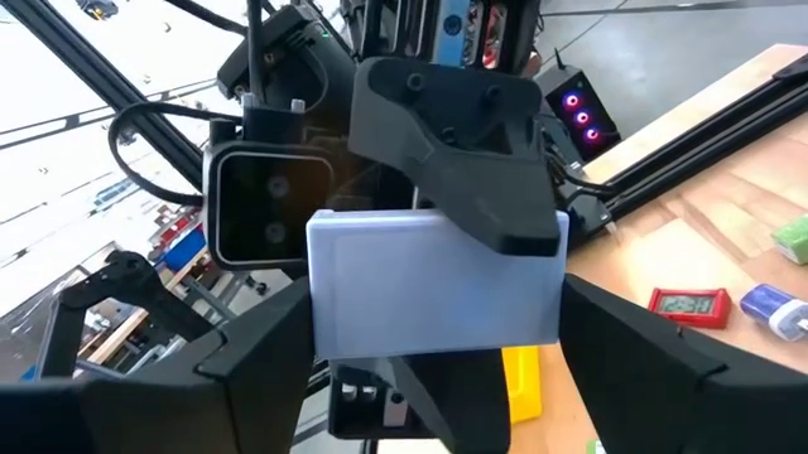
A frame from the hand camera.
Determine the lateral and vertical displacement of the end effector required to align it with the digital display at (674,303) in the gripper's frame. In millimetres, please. 255 to the right / 156 down
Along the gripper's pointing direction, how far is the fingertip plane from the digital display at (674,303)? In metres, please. 0.249
